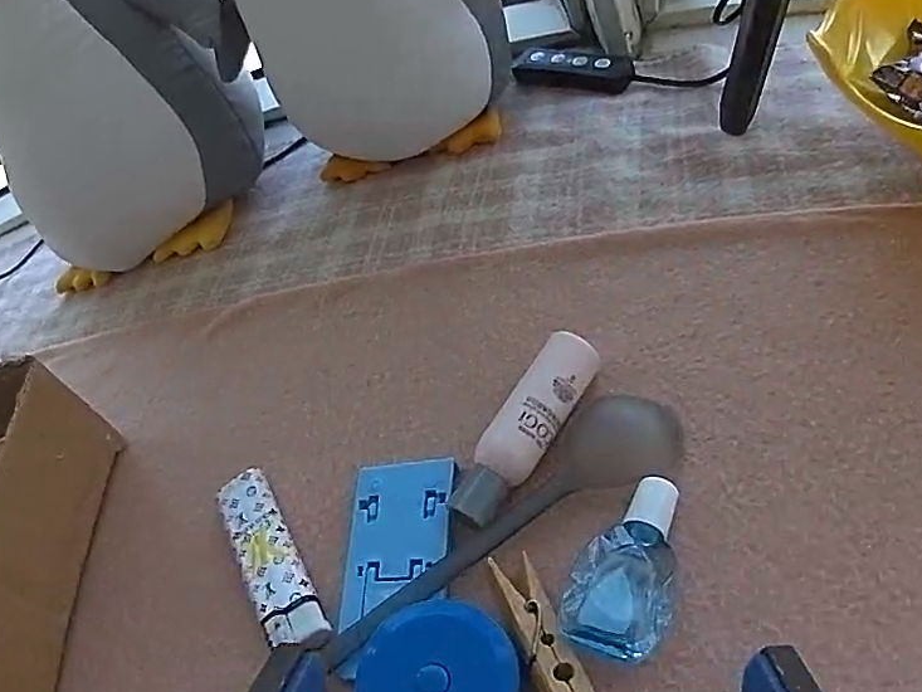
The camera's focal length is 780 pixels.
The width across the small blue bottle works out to 3 cm.
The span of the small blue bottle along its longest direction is 6 cm.
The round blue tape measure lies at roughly 22 cm from the camera.
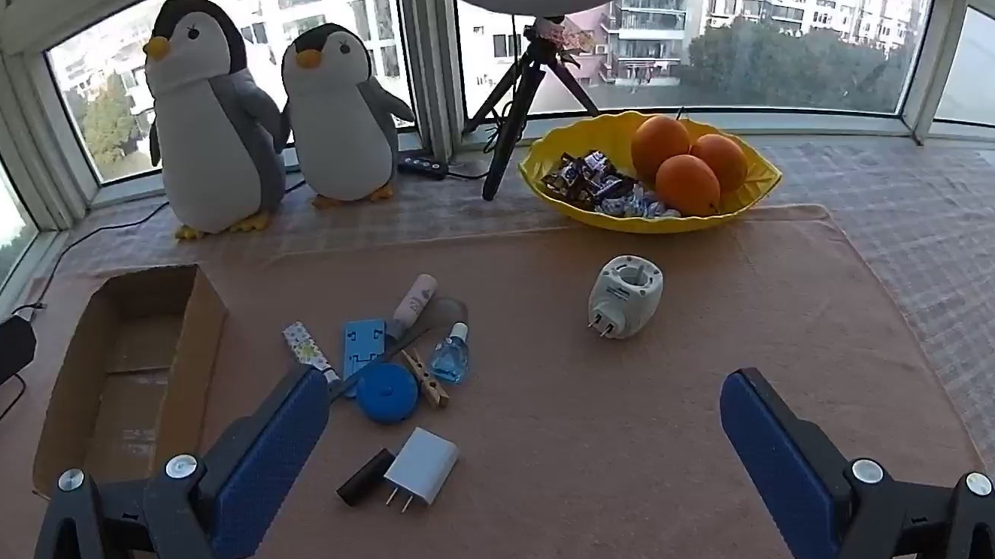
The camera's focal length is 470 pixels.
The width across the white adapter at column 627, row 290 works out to 6 cm.
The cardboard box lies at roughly 38 cm from the camera.
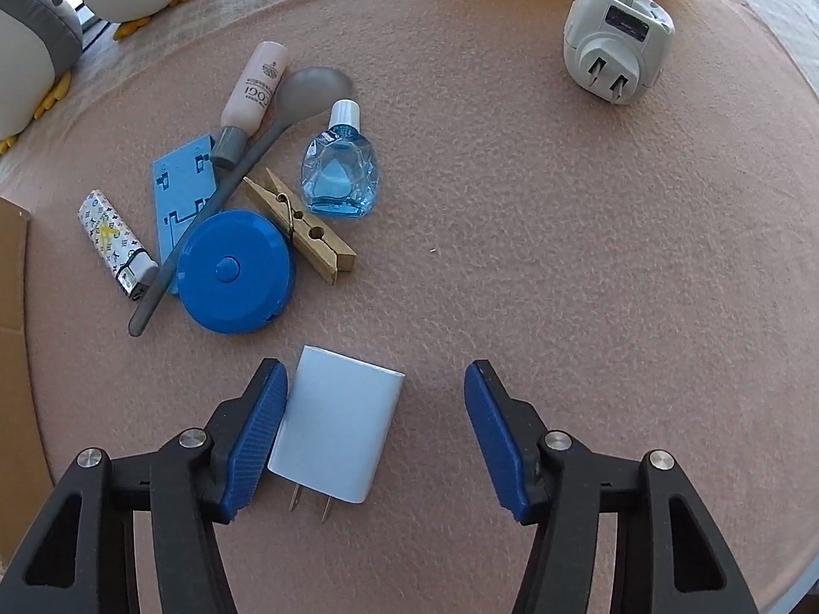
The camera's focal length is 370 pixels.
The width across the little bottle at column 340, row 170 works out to 3 cm.
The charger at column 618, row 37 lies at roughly 12 cm from the camera.
